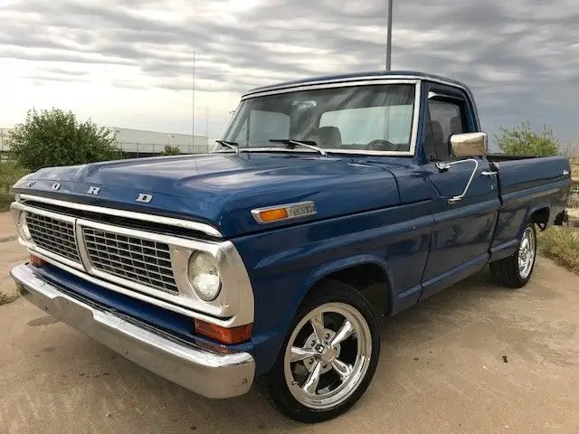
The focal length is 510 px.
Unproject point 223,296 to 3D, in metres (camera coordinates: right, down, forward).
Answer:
(-0.28, 0.34, 2.15)

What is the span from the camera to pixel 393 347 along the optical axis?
3.67 metres

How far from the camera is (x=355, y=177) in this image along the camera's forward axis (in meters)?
2.81

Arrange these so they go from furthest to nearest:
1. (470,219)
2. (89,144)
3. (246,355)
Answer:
1. (89,144)
2. (470,219)
3. (246,355)

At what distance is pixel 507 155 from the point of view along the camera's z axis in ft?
20.9

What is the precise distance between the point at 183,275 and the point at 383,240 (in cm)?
119

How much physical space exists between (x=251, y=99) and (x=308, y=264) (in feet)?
7.84

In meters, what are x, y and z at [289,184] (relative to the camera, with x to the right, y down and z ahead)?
(0.00, -0.16, 2.50)

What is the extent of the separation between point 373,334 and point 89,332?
5.06 ft

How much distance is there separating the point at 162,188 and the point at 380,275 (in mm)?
1416

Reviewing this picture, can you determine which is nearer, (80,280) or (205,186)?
(205,186)

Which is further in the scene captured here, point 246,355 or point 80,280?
point 80,280

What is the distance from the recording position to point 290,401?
2557 mm

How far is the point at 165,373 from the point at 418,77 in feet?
8.70

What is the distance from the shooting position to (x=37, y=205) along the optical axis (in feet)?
10.5

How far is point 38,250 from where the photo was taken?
3277mm

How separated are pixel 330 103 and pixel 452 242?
1349mm

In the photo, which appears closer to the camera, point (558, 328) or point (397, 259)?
point (397, 259)

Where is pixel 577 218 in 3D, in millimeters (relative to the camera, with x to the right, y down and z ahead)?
(5873, 28, 10352)

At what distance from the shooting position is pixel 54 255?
3109mm

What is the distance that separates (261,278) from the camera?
2229 mm

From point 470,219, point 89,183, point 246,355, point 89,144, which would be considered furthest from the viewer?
point 89,144

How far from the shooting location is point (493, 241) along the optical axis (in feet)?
14.1
